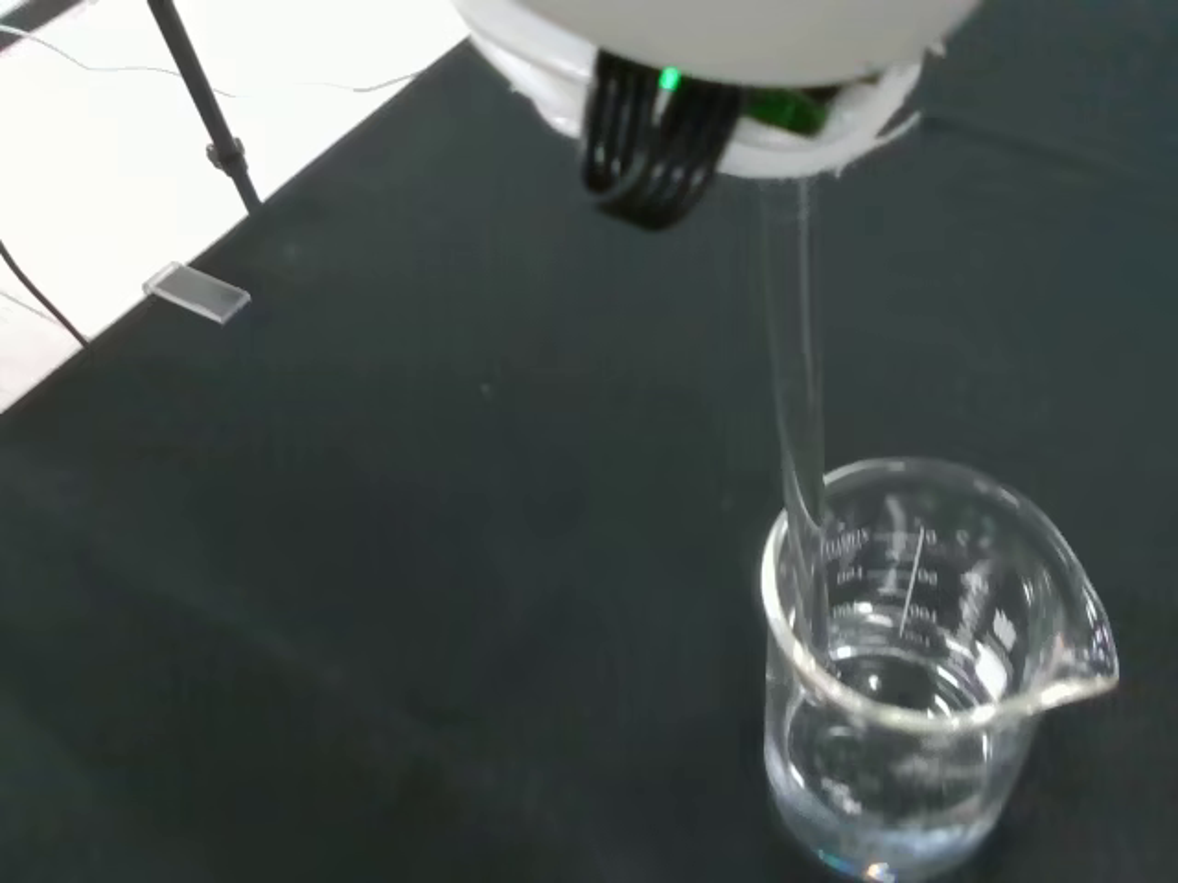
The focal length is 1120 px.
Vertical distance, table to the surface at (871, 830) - 3.3 cm
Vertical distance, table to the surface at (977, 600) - 5.6 cm
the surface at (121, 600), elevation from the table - 0.0 cm
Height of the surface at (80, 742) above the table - 0.0 cm
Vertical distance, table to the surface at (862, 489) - 9.1 cm
